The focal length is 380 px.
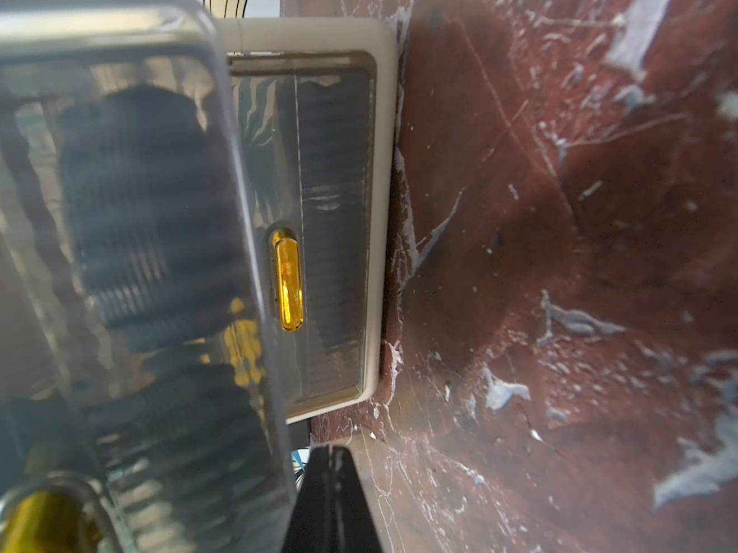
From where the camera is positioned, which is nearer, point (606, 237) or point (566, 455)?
point (606, 237)

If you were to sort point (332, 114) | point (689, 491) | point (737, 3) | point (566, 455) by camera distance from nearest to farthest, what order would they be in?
point (737, 3) < point (689, 491) < point (566, 455) < point (332, 114)

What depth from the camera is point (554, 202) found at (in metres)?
0.105

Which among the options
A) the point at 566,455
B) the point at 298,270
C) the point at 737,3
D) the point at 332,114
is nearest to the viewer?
the point at 737,3

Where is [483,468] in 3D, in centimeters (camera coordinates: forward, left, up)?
(16.1, -4.4, -7.0)

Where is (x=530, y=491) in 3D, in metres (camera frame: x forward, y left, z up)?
(0.136, -0.052, -0.065)

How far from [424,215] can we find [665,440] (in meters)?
0.105

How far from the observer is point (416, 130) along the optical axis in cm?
16.4

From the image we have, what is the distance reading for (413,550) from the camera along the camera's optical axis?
0.833ft

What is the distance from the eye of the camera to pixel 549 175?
105mm

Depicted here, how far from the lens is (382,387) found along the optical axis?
0.264 meters

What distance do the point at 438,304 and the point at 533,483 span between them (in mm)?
67

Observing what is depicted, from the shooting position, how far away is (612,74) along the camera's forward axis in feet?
0.280

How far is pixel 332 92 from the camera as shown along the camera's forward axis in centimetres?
14.5

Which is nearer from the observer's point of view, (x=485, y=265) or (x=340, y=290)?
(x=485, y=265)

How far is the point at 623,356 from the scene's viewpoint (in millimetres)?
96

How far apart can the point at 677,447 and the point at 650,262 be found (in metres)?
0.036

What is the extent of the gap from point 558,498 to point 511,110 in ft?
0.356

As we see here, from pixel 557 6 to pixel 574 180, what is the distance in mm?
39

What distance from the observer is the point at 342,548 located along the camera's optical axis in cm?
6.7

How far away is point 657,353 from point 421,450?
0.150 meters

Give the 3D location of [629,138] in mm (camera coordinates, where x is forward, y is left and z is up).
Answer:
(85, -54, 27)

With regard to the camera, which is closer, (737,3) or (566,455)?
(737,3)
